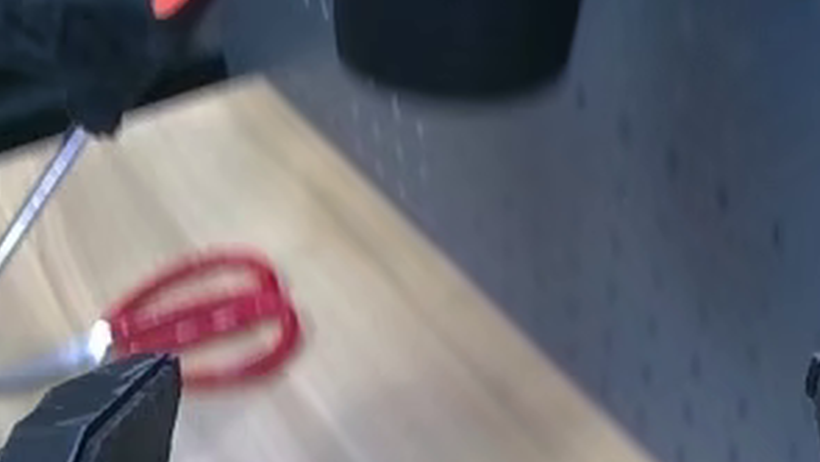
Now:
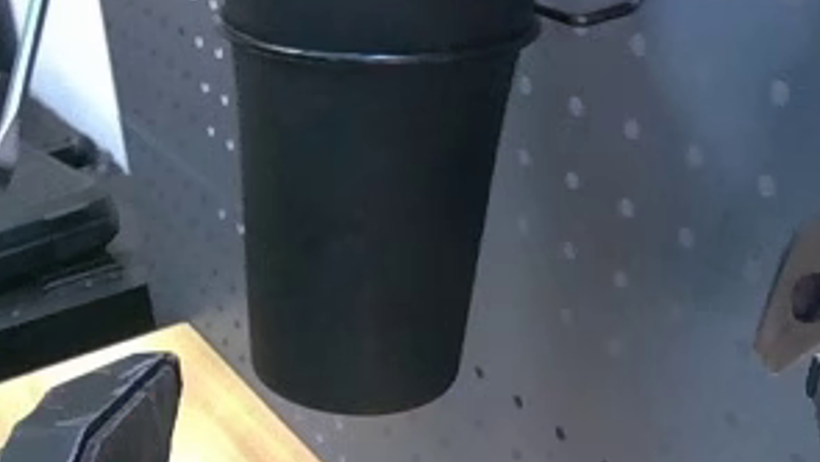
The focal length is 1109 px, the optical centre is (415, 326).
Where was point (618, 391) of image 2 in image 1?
[743, 106]
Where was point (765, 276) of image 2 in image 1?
out of view
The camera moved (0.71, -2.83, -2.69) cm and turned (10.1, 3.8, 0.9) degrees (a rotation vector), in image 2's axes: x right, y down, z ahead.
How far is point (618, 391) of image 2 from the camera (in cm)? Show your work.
Match in image 1: (743, 106)
Lens distortion: small
Without the rotation = (743, 106) rotated by (-10.1, -3.8, -0.9) degrees = (657, 302)
Shift in y = 302 - 391 = -89 px
Pixels from centre = 302 - 326 = -24 px
Depth = (focal length * move down - pixels from centre * move ahead) / shift = (1109 * (-2.83) - (-24) * (-2.69)) / (-89) = (-3138.47 - 64.56) / (-89) = -3203.03 / (-89) = 36.0 cm
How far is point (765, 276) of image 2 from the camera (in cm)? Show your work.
Match in image 1: out of view, so can't triangulate
Depth ~ 29.1 cm
